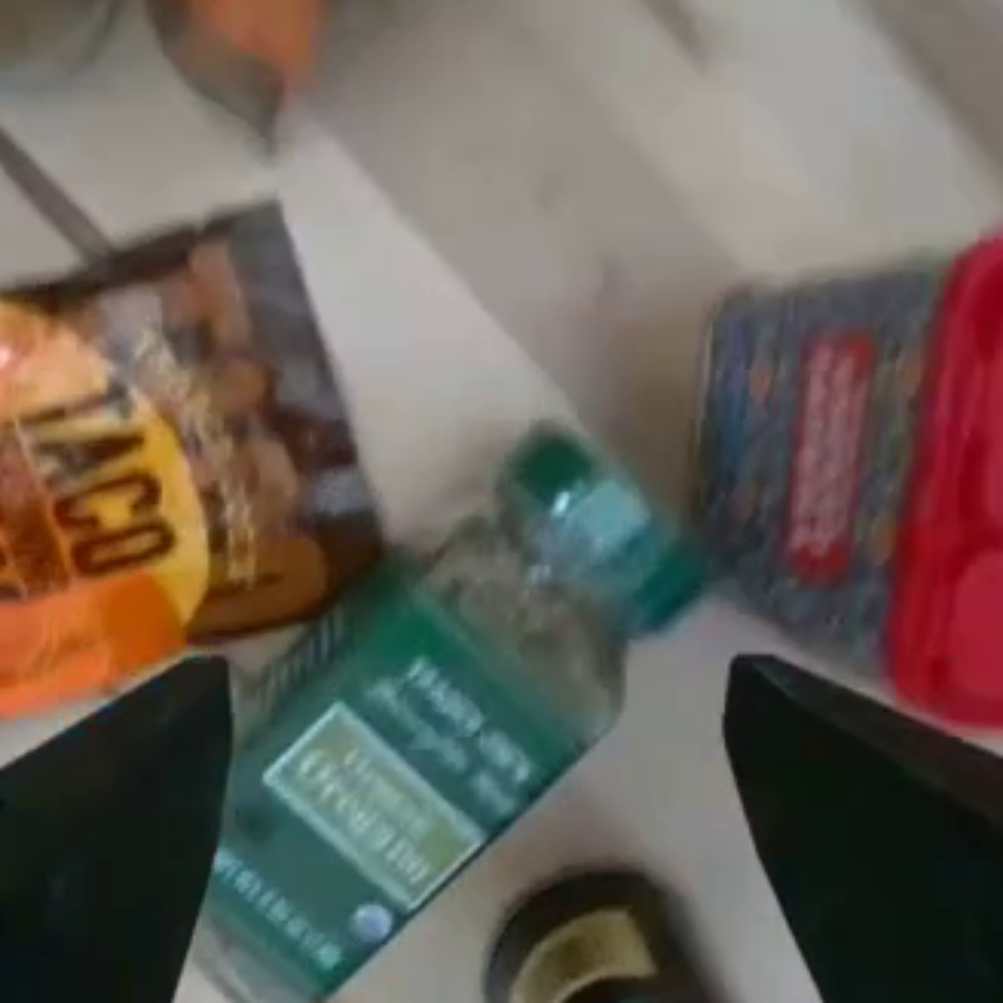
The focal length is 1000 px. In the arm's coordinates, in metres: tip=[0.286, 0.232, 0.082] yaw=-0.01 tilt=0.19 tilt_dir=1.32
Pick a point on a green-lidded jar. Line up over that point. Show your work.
Green-lidded jar: at (423, 729)
Going straight down, the gripper lands at: (455, 587)
Error right in the image ≈ -0.005 m
Error up in the image ≈ -0.022 m
Image right, in the arm's axes = (cos(yaw), sin(yaw)) = (cos(-0.01), sin(-0.01)) = (1.000, -0.010)
Image up, in the arm's axes = (-sin(yaw), cos(yaw)) = (0.010, 1.000)
Move = error right · image right + error up · image up = -0.005 · (1.000, -0.010) + (-0.022) · (0.010, 1.000) = (-0.005, -0.022) m
Target = tip + move = (0.286, 0.232) + (-0.005, -0.022) = (0.281, 0.210) m
Distance to move = √((-0.005)² + (-0.022)²) = 0.023 m
Already lined up (within 0.02 m)? 0.023 ≥ 0.02, so no
